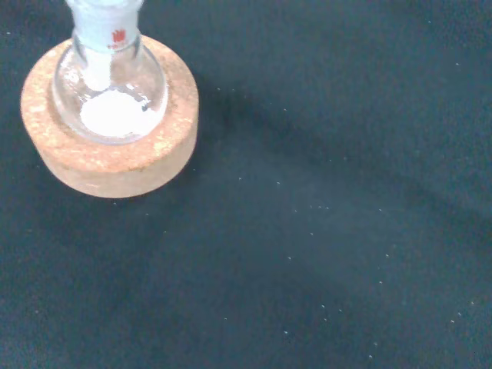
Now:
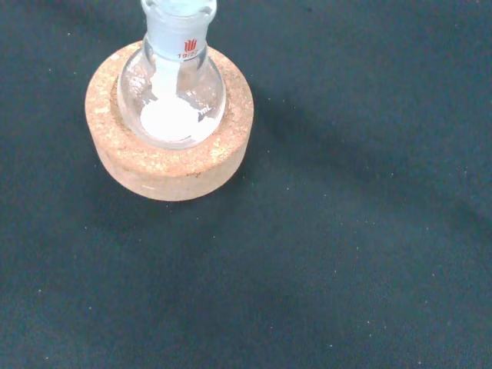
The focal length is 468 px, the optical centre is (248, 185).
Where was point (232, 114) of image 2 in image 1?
[175, 106]
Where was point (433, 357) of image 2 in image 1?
[388, 338]
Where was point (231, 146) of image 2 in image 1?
[174, 138]
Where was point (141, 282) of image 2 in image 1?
[90, 282]
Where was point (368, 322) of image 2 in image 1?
[323, 306]
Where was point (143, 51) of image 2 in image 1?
[74, 46]
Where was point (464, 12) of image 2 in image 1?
out of view
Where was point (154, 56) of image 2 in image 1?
[85, 49]
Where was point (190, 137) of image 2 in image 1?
[133, 131]
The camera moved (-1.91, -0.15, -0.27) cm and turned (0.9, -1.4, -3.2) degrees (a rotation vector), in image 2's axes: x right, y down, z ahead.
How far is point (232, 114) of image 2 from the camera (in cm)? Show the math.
Match in image 1: (175, 106)
Lens distortion: small
Without the rotation = (175, 106) rotated by (-0.9, 1.4, 3.2) degrees = (191, 110)
Shift in x = 191 - 232 = -41 px
Pixels from centre = 191 - 248 = -57 px
Depth = (focal length × move right - pixels from centre × move ahead) / shift = (468 × (-1.91) - (-57) × (-0.27)) / (-41) = (-893.88 - 15.39) / (-41) = -909.27 / (-41) = 22.2 cm
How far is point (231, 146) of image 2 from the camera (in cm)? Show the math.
Match in image 1: (174, 138)
Lens distortion: small
Without the rotation = (174, 138) rotated by (-0.9, 1.4, 3.2) degrees = (188, 142)
Shift in x = 188 - 231 = -43 px
Pixels from centre = 188 - 248 = -60 px
Depth = (focal length × move right - pixels from centre × move ahead) / shift = (468 × (-1.91) - (-60) × (-0.27)) / (-43) = (-893.88 - 16.2) / (-43) = -910.08 / (-43) = 21.2 cm
